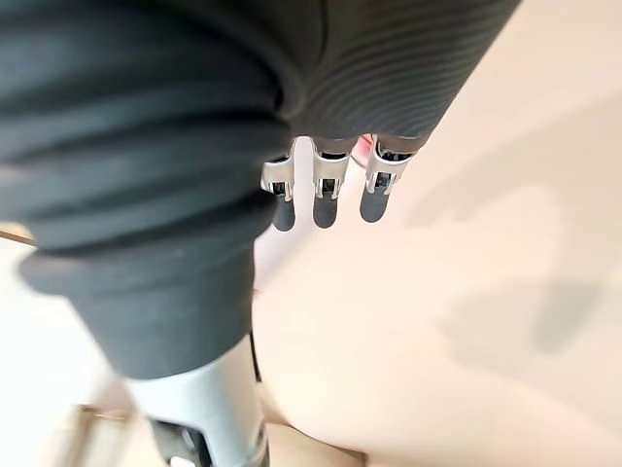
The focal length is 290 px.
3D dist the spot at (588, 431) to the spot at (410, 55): 17.8 cm
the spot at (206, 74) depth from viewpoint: 4.4 cm
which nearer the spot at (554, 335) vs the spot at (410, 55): the spot at (410, 55)
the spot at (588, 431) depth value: 13.0 cm
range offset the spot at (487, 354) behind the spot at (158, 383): 10.5 cm
